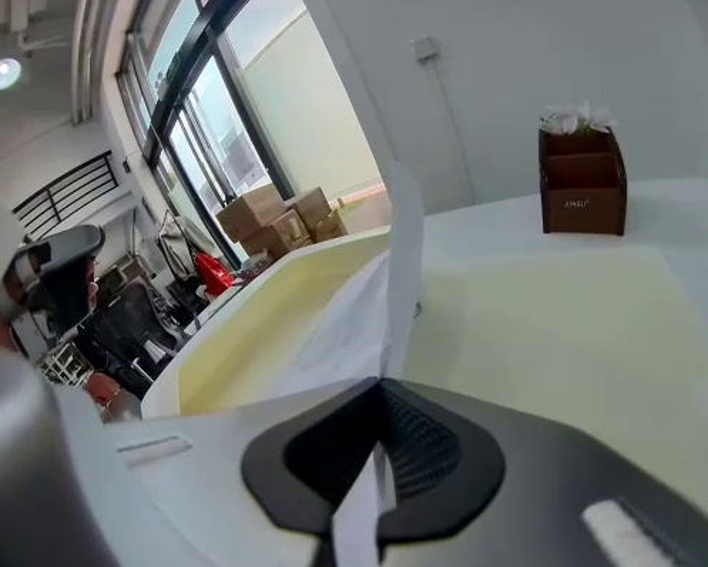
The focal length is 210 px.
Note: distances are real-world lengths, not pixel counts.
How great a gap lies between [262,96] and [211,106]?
2.233ft

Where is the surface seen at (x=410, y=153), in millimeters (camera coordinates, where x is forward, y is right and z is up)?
(809, 234, 560)

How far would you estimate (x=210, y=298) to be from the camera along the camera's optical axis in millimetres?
2543

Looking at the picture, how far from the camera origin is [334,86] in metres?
1.001

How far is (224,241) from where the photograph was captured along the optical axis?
2669mm

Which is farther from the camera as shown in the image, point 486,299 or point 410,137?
point 410,137

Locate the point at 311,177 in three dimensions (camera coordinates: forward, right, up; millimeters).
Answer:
(1491, -329, 780)

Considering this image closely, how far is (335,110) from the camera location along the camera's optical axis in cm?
110.1

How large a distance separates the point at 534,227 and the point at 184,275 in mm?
3178

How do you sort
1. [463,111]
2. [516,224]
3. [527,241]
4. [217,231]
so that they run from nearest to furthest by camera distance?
1. [527,241]
2. [516,224]
3. [463,111]
4. [217,231]

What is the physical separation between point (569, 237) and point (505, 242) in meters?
0.081

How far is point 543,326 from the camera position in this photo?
127mm

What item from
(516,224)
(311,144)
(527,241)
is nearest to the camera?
(527,241)

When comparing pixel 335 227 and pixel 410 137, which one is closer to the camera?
pixel 410 137

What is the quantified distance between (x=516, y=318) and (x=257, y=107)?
6.504 feet

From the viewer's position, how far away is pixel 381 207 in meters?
1.386

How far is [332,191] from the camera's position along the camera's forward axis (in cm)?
149.1

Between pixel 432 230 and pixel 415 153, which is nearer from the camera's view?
pixel 432 230

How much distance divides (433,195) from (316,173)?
0.938 meters

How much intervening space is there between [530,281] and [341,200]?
1.486 meters

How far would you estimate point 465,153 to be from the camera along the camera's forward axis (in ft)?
2.314

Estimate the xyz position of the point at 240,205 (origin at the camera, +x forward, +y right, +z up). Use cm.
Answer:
(87.9, -51.1, 33.7)

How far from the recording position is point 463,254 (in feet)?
0.848
